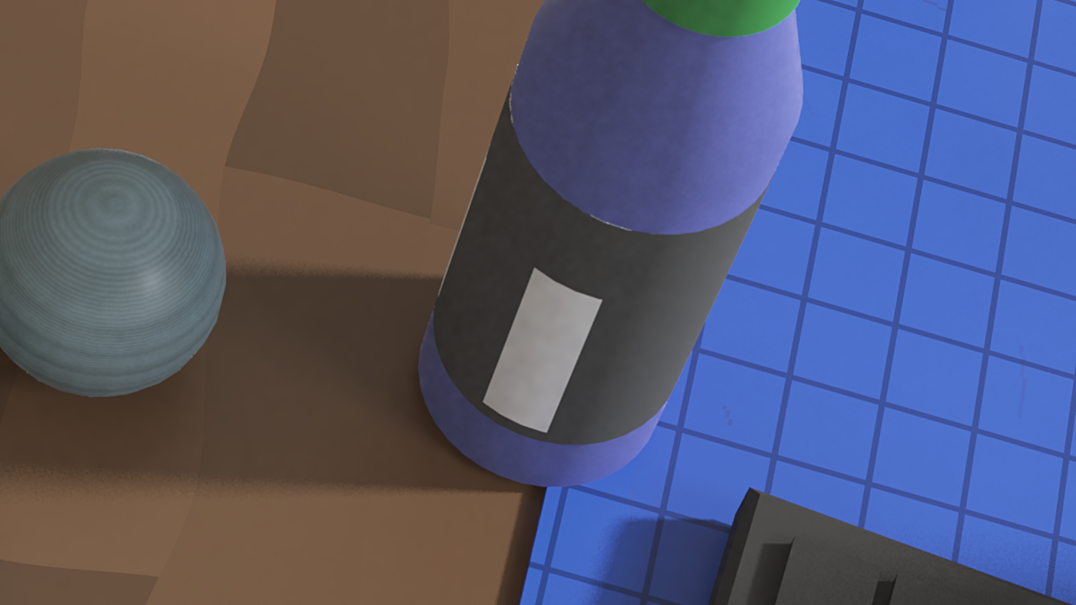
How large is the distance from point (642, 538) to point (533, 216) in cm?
8.2

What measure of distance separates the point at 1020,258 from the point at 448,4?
0.395ft

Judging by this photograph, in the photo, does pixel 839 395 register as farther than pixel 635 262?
Yes

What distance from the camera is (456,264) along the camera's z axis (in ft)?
2.001

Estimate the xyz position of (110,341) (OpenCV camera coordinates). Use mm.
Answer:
(-72, 7, 597)

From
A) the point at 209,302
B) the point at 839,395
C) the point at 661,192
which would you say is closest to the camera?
the point at 661,192

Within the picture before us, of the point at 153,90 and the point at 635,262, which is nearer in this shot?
the point at 635,262

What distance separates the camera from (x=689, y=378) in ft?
2.136

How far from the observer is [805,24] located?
2.304 ft

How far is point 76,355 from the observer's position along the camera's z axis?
0.598 metres

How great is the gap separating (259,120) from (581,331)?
0.103 metres

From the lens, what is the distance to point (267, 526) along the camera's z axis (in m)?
0.619

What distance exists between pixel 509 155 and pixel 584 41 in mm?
33

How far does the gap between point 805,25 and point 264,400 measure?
14.2 centimetres

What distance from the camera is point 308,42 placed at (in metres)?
0.677

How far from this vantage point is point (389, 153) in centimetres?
66.7

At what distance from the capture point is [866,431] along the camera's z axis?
0.653 metres

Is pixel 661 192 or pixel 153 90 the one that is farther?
pixel 153 90

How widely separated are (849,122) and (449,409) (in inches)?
4.44

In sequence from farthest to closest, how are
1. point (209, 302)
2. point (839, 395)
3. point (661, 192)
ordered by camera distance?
point (839, 395), point (209, 302), point (661, 192)

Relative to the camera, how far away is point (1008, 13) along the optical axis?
0.715m

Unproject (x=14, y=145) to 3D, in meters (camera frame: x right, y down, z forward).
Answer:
(-0.096, -0.029, 0.651)

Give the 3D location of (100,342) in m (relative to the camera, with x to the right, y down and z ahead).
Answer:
(-0.073, 0.007, 0.597)
